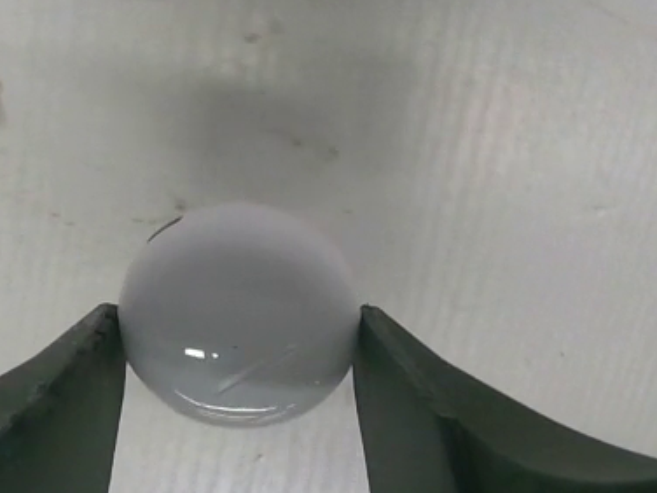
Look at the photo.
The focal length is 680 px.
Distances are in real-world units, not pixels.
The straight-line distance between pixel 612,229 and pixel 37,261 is 6.2 inches.
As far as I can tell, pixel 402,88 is 6.9 inches from the camera.
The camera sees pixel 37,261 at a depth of 7.3 inches.
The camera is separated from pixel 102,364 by 4.7 inches.
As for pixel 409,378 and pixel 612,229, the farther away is pixel 612,229.
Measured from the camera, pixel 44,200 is 7.1 inches away.
